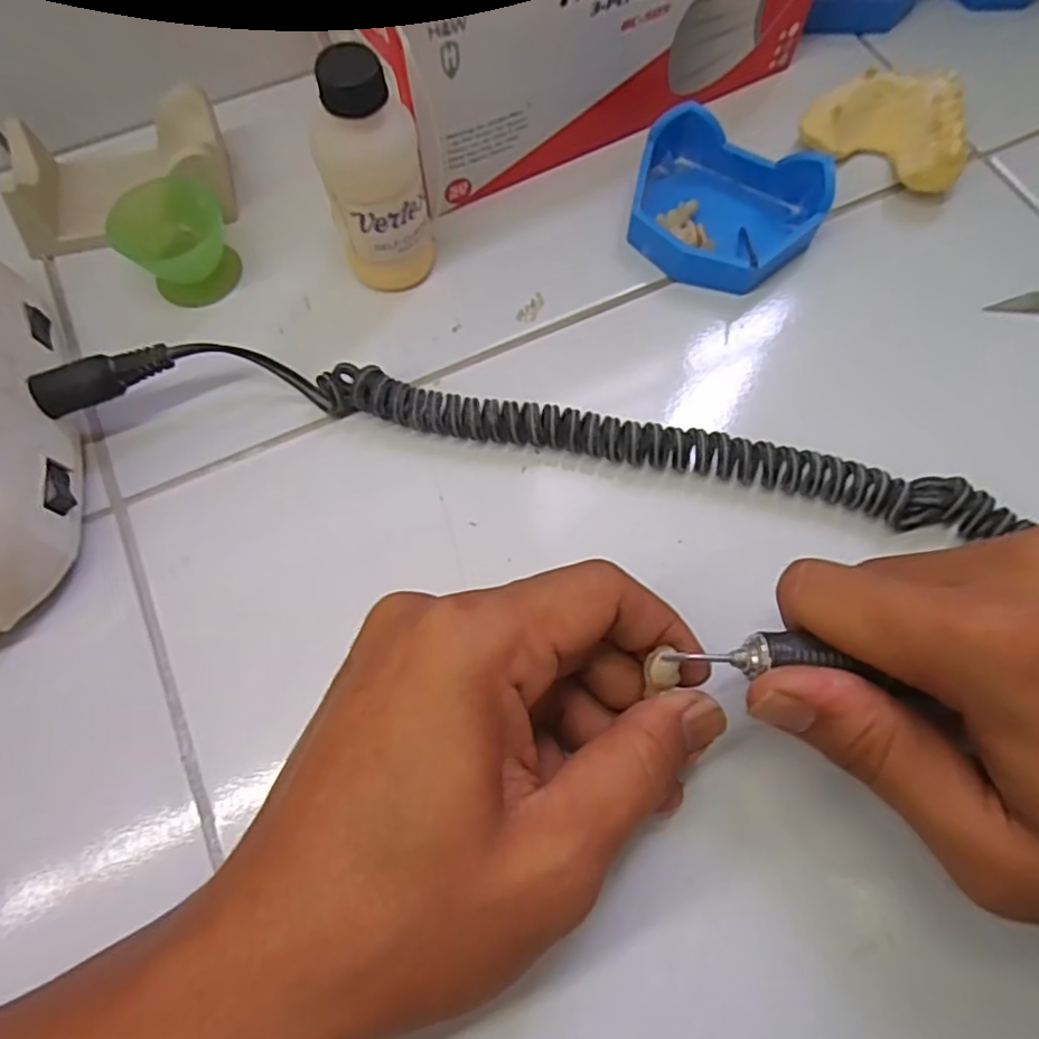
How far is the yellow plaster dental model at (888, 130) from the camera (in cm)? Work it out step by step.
Edges: (799, 131), (966, 131)
Actual span: about 7.4 cm
Span in the image = 966 - 799 = 167 px
Focal length: about 670 px
Depth = focal length * actual span / span in the image = 670 * 7.4 / 167 = 29.7 cm
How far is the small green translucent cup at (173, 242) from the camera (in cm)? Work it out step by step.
Edges: (129, 190), (233, 290)
Actual span: about 5.9 cm
Span in the image = sqrt((233 - 129)^2 + (290 - 190)^2) = 144 px
Depth = focal length * actual span / span in the image = 670 * 5.9 / 144 = 27.5 cm
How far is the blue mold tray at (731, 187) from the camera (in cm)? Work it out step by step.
Edges: (640, 162), (817, 231)
Actual span: about 8.0 cm
Span in the image = sqrt((817 - 640)^2 + (231 - 162)^2) = 190 px
Depth = focal length * actual span / span in the image = 670 * 8.0 / 190 = 28.2 cm
